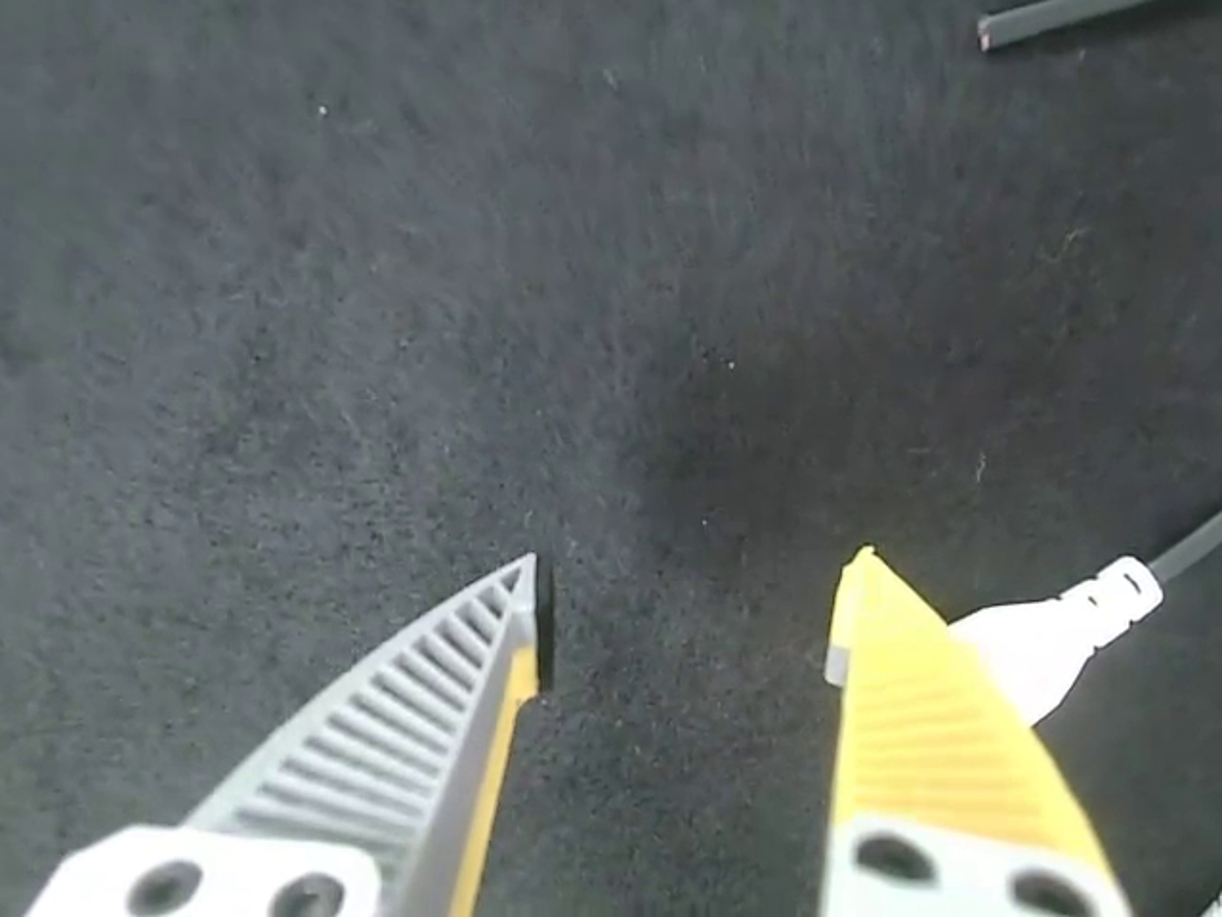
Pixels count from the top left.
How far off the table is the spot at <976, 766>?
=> 6.8 centimeters
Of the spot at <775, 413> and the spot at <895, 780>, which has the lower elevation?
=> the spot at <775, 413>
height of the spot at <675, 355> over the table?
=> 0.0 centimeters
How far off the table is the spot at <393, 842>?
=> 7.9 centimeters
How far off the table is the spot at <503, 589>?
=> 3.8 centimeters
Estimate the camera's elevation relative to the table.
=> 14.5 centimeters
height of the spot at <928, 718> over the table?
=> 6.1 centimeters
